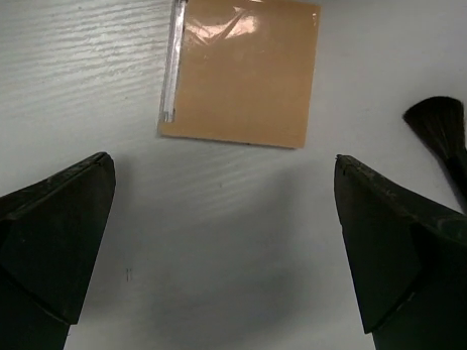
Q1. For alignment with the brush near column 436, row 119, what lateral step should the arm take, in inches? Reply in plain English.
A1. The left-right offset of the brush near column 436, row 119 with respect to the end effector is 4.2 in to the right.

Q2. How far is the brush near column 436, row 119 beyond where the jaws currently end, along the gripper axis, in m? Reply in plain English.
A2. The fingertips would come level with the brush near column 436, row 119 after a forward move of 0.047 m.

